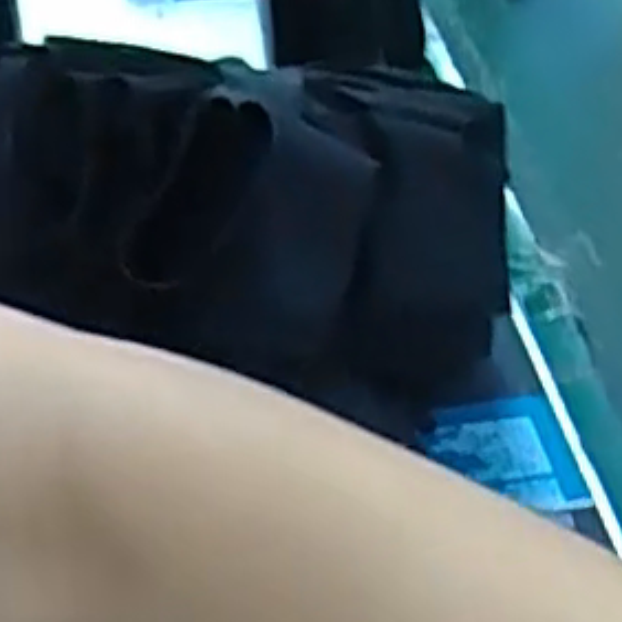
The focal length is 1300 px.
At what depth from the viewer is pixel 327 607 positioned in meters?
0.27

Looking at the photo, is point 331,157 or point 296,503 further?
point 331,157

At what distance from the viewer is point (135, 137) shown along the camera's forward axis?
39.8 cm

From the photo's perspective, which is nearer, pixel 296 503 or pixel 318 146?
pixel 296 503

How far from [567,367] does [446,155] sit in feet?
0.53

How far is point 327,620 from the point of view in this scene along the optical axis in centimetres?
26.7

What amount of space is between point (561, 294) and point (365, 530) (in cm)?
34.9

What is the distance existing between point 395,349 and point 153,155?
0.355 ft

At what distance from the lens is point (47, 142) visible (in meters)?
0.42

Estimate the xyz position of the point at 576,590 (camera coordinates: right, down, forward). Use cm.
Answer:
(5.3, 5.5, 25.6)

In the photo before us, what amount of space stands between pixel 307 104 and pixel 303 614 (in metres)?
0.22

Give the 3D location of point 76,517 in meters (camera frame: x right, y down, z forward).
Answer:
(-0.046, 0.041, 0.264)

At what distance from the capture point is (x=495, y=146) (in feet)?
1.38

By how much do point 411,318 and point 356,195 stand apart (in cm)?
4.9

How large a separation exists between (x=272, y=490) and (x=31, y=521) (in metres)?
0.05

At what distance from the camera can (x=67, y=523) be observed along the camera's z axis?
0.27 meters

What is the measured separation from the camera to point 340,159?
409 millimetres

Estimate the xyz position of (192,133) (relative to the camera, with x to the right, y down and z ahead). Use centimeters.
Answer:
(-3.5, -5.4, 39.2)

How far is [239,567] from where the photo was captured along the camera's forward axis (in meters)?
0.27

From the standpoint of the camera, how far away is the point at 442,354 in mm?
445

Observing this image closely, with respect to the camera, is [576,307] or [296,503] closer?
[296,503]

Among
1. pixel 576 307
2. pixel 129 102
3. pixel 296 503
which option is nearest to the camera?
pixel 296 503

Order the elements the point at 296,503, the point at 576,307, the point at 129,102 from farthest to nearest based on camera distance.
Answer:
the point at 576,307 > the point at 129,102 > the point at 296,503
